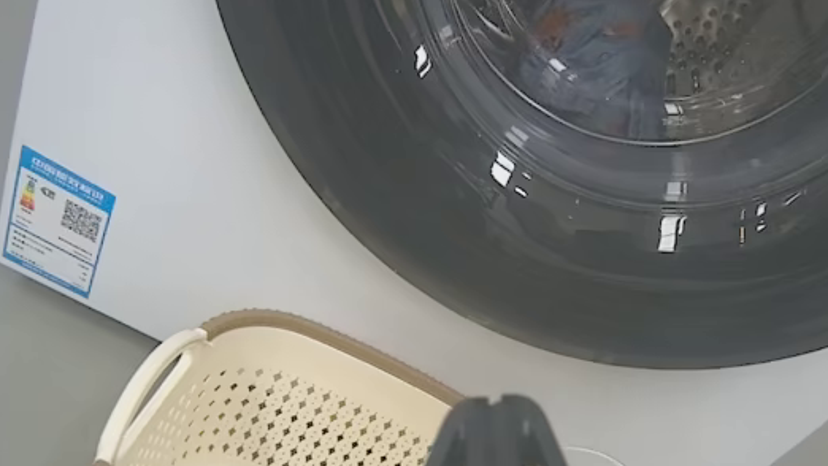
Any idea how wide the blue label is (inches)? 2.8 inches.
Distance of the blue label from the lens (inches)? 21.1 inches.
